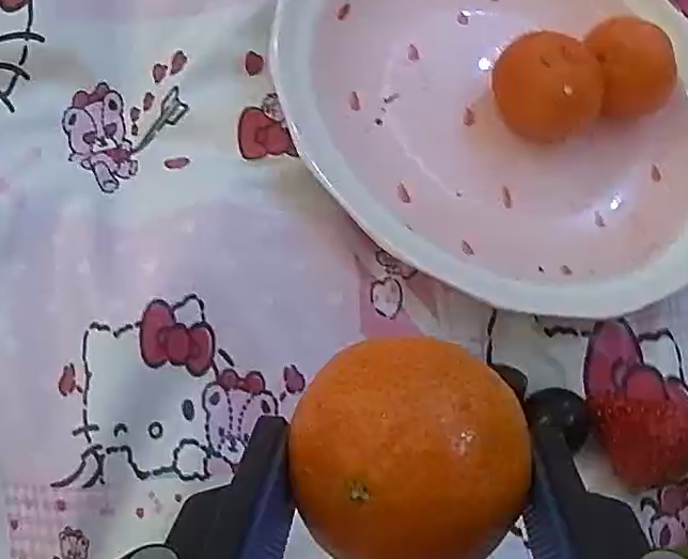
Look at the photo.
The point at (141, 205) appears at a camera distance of 8.2 in.
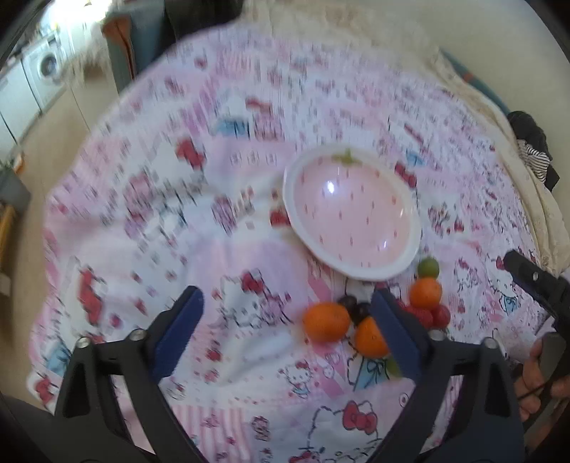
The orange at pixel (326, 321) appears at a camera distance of 7.0 in.
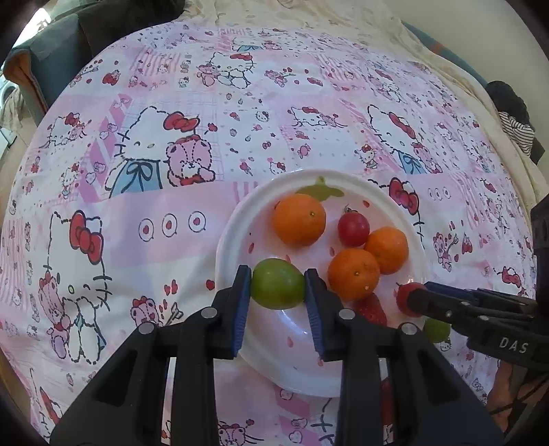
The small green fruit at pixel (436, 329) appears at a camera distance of 5.6 in.
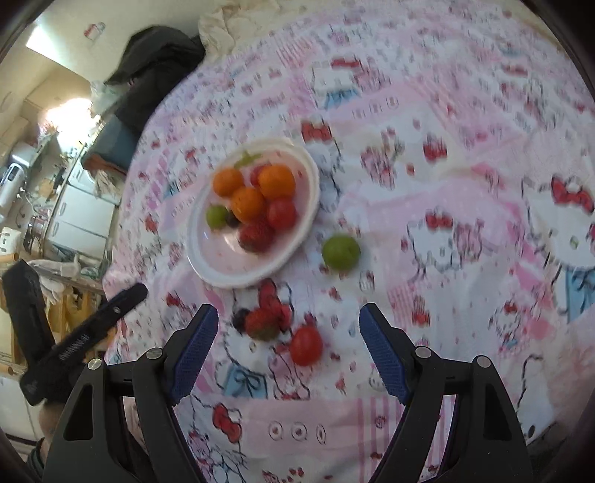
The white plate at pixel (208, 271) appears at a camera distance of 10.3 in.
